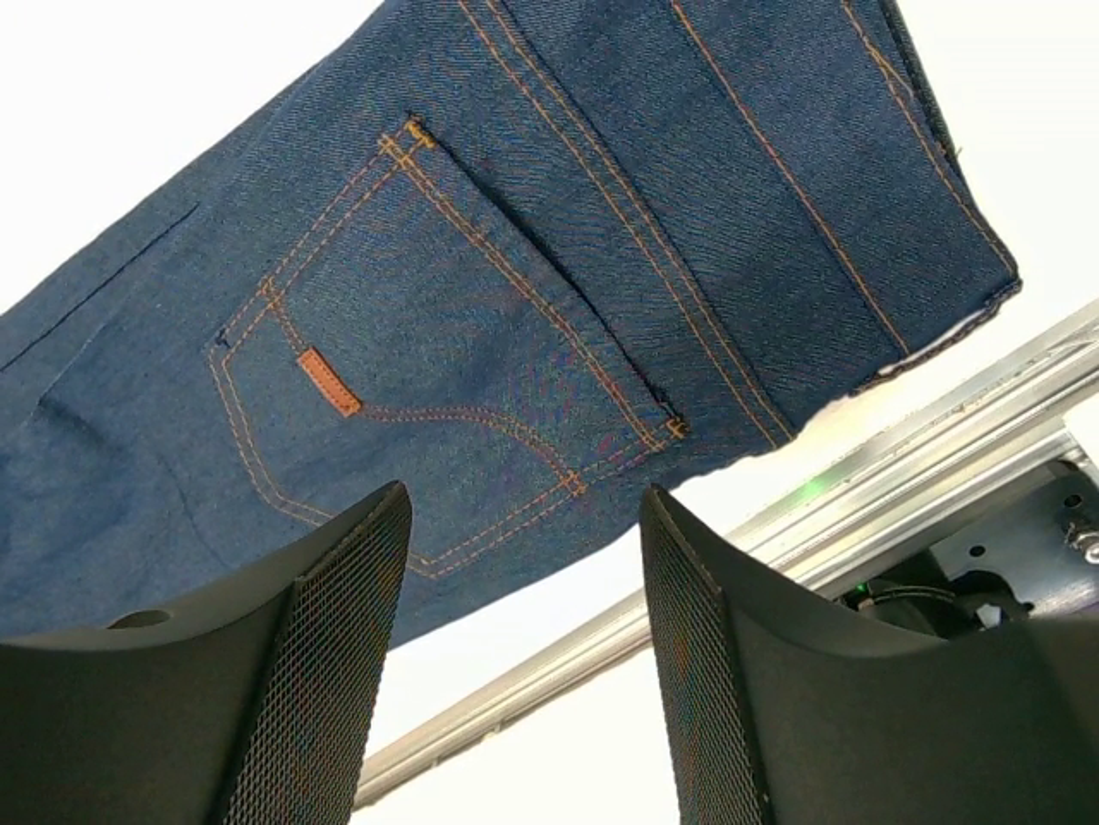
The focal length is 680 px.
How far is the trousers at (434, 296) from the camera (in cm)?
26.0
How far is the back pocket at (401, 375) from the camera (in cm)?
27.4
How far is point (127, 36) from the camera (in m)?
0.23
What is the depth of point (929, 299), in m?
0.22
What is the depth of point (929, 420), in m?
0.27
